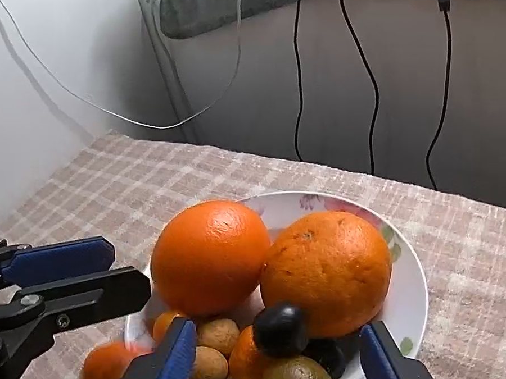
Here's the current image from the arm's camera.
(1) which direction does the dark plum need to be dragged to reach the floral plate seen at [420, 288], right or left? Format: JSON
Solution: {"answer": "right"}
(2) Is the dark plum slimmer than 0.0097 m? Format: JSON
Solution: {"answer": false}
